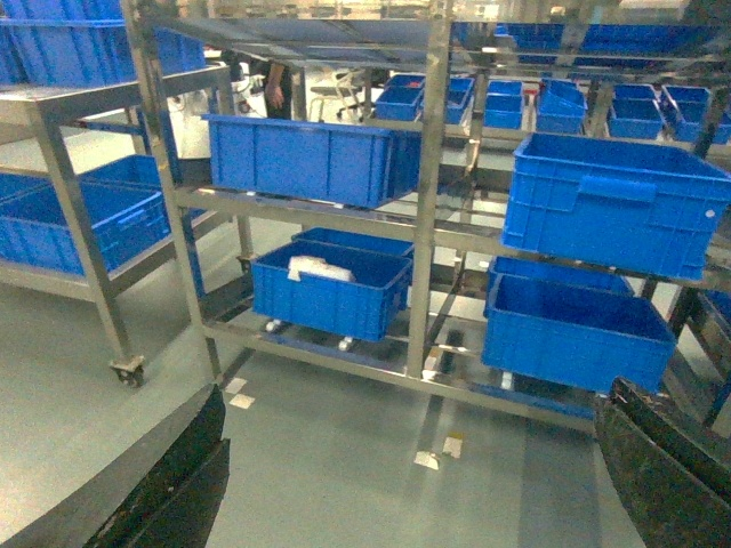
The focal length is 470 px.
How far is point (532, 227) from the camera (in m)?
0.780
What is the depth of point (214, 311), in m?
1.384
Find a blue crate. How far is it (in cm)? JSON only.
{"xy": [359, 308], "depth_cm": 125.6}
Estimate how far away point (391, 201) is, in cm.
112.3
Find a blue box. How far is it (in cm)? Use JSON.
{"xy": [359, 166], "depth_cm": 100.4}
